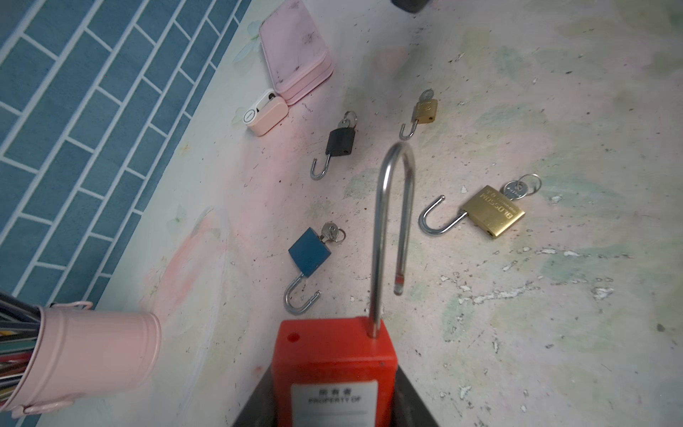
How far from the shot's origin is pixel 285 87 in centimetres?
33.5

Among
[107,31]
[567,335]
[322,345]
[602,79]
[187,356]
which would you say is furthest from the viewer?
[107,31]

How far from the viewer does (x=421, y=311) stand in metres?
0.199

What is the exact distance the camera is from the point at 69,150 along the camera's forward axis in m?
0.384

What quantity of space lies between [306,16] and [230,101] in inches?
7.47

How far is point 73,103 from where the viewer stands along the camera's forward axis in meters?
0.378

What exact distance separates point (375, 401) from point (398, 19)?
0.406 meters

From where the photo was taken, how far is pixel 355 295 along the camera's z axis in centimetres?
22.7

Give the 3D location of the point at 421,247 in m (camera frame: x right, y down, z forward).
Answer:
(0.080, 0.013, 0.215)

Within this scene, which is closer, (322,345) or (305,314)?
(322,345)

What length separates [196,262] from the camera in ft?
1.131

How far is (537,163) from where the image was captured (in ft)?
0.643

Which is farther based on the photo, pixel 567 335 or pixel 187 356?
pixel 187 356

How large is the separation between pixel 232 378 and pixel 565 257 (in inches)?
12.43

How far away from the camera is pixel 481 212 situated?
0.195 meters

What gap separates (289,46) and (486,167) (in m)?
0.320

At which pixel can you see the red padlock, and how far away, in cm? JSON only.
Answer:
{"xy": [335, 365], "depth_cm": 7.2}

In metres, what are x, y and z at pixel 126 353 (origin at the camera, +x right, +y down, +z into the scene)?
(-0.249, 0.134, 0.289)
